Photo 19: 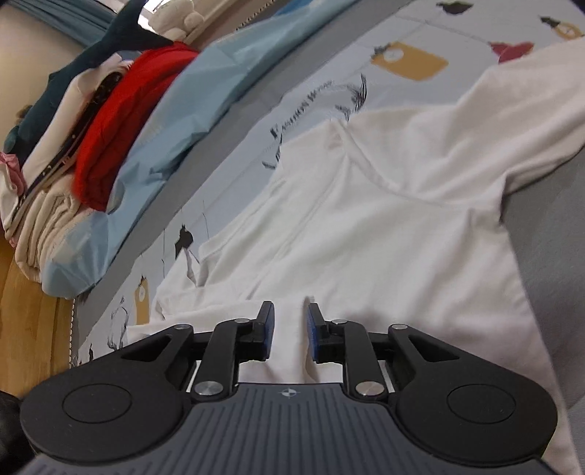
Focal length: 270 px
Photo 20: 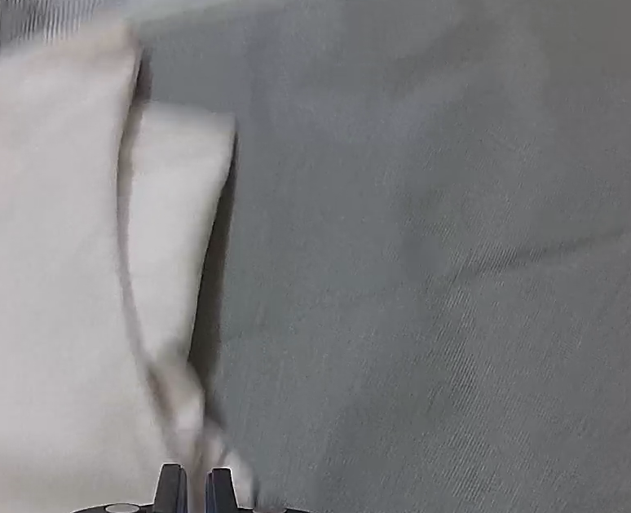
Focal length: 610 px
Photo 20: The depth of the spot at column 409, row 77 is 11.9 in.
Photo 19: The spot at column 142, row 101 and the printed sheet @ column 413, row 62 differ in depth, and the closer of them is the printed sheet @ column 413, row 62.
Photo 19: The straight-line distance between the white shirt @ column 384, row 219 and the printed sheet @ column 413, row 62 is 9.1 in.
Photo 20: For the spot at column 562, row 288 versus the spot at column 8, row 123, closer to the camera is the spot at column 562, row 288.
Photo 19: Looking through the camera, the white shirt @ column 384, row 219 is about 9.3 in away.
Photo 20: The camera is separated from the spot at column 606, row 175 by 10.7 in.
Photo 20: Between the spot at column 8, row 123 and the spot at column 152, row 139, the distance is 3.2 in.
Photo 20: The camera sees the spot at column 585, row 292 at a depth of 9.4 in.
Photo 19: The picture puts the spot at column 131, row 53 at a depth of 24.1 in.
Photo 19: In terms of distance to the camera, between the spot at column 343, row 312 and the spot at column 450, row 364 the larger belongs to the spot at column 343, row 312.
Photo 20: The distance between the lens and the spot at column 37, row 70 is 11.6 in.
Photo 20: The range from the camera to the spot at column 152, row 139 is 10.7 in.
